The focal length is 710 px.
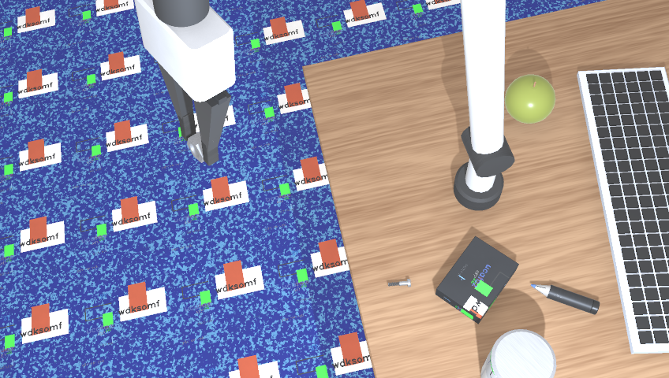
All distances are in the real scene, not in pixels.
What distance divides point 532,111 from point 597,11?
0.863ft

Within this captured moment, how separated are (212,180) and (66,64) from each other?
588mm

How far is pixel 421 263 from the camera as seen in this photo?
98.6 cm

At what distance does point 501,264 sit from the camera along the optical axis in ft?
3.112

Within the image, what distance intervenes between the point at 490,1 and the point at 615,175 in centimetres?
49.2

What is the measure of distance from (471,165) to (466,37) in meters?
0.294

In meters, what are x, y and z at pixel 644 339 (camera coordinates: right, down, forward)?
(0.395, 0.192, 0.903)

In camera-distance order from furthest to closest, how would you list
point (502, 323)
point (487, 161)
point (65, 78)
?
1. point (65, 78)
2. point (502, 323)
3. point (487, 161)

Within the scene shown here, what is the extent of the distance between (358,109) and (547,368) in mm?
489

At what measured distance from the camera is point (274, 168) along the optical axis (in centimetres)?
179.7

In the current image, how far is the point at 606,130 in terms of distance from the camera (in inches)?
40.83

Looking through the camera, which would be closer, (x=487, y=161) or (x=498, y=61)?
(x=498, y=61)

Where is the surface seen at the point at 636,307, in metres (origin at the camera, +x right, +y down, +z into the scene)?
(0.393, 0.155, 0.921)

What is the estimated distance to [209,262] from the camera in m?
1.699

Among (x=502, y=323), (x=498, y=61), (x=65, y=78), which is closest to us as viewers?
(x=498, y=61)

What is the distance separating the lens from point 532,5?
6.442 ft

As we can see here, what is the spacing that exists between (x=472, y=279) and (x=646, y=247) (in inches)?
9.48

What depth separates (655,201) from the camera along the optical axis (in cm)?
98.3

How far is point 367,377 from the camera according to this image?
61.16 inches

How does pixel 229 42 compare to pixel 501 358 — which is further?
pixel 501 358

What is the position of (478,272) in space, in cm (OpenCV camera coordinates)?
(19.3, 11.1, 94.6)

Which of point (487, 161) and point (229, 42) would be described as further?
point (487, 161)

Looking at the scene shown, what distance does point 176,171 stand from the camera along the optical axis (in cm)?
181.5
